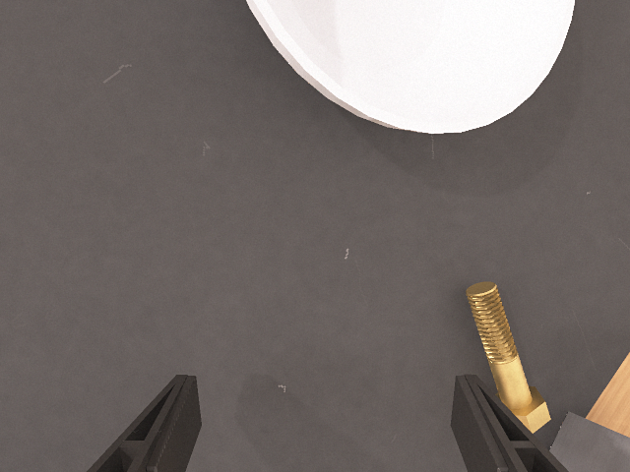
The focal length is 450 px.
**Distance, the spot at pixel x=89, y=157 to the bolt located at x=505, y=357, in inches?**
6.3 inches

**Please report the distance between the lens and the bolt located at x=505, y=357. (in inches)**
6.8 inches

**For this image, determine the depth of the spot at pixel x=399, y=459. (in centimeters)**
17.2 centimeters

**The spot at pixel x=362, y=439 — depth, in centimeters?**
16.5 centimeters

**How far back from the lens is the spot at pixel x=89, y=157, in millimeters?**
128 millimeters

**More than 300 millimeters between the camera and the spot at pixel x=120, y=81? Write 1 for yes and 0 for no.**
0

